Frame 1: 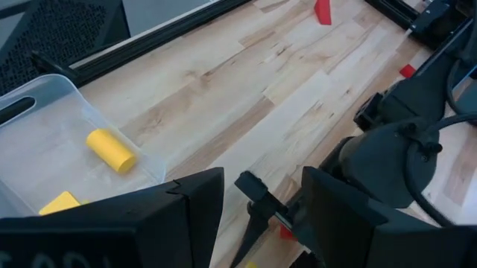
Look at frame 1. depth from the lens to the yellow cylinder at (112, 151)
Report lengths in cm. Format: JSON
{"result_cm": 31.0}

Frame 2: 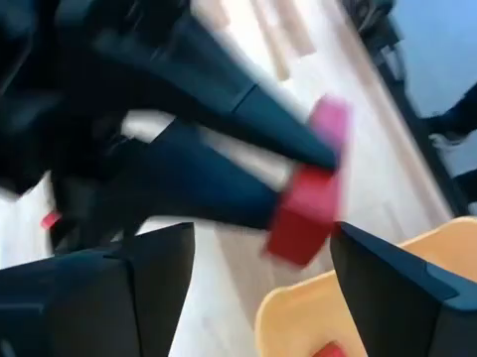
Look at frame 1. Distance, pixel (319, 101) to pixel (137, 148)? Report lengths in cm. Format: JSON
{"result_cm": 33.5}

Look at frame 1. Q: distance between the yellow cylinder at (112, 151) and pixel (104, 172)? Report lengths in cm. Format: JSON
{"result_cm": 4.0}

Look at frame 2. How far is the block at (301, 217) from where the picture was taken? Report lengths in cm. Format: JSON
{"result_cm": 8.9}

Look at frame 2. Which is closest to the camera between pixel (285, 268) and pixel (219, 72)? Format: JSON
{"result": "pixel (219, 72)"}

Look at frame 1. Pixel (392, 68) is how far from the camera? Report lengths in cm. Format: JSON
{"result_cm": 55.9}

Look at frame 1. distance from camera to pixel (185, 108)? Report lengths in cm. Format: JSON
{"result_cm": 39.8}

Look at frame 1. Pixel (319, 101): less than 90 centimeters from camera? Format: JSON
{"result": true}

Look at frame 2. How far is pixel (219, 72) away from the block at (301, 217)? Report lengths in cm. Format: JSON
{"result_cm": 5.2}

